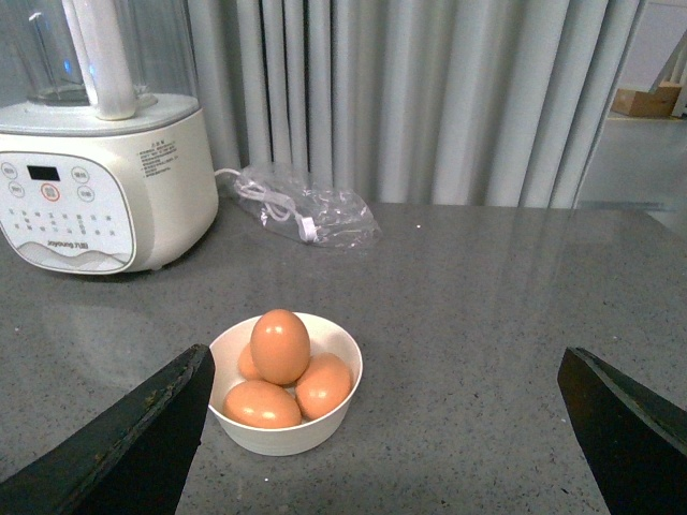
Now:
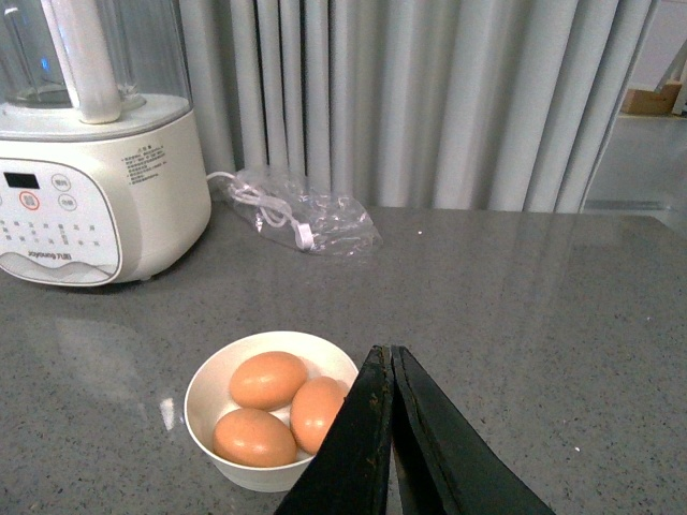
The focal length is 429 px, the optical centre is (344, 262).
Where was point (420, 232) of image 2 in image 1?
[418, 226]
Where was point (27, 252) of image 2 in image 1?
[46, 242]
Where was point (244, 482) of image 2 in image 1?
[252, 445]
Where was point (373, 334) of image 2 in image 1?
[373, 318]
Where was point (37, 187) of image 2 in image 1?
[57, 179]
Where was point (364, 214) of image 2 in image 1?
[365, 207]
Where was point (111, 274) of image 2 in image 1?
[125, 262]
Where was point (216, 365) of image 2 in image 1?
[225, 342]
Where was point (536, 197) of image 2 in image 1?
[531, 194]
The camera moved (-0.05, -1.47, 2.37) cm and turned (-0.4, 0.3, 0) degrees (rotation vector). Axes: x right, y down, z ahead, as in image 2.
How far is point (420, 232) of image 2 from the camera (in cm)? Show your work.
In image 1: (418, 226)
Lens distortion: small
Corrected for the turn = (418, 226) rotated by (0.4, -0.3, 0) degrees = (416, 223)
Disparity in y = 223 - 232 = -9 px, too small to triangulate
Depth: about 60.7 cm
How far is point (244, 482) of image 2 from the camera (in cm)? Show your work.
In image 1: (252, 445)
Lens distortion: small
Corrected for the turn = (252, 445) rotated by (0.4, -0.3, 0) degrees = (250, 442)
Disparity in y = 442 - 482 = -40 px
Pixels from centre = 442 - 262 = 180 px
Depth = (focal length * move down - pixels from centre * move ahead) / disparity = (429 * (-1.47) - 180 * 2.37) / (-40) = (-630.63 - 426.6) / (-40) = -1057.23 / (-40) = 26.4 cm
